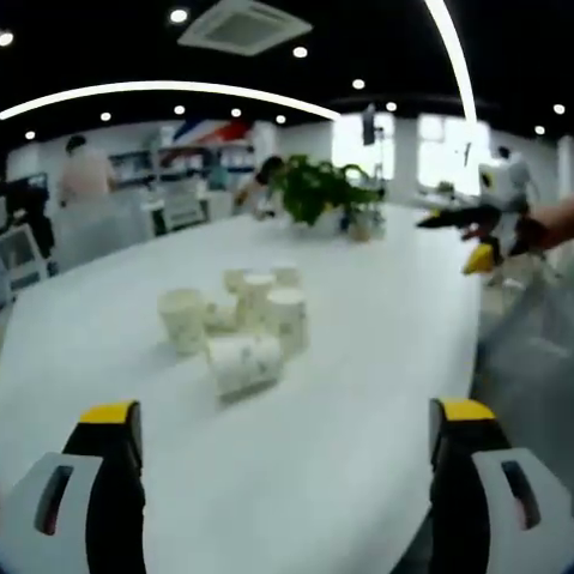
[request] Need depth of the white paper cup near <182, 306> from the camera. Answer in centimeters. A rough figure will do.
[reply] around 35 centimeters
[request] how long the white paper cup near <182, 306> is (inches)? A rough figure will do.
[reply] around 4 inches
